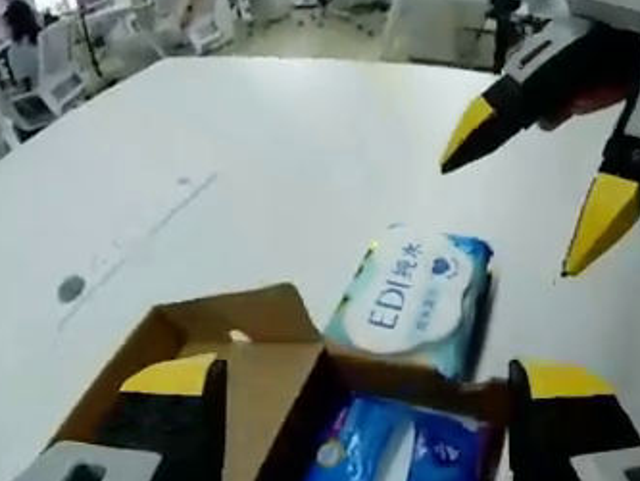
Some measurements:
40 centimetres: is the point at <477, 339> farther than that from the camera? Nope
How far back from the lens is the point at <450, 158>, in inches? Estimated at 8.5 inches.
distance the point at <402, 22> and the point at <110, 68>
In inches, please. The distance is about 102.8 inches.
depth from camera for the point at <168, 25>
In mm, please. Looks like 2602 millimetres.
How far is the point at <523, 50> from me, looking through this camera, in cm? That's 20.3 centimetres.
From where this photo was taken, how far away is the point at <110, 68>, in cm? I'd say 312.5 centimetres.
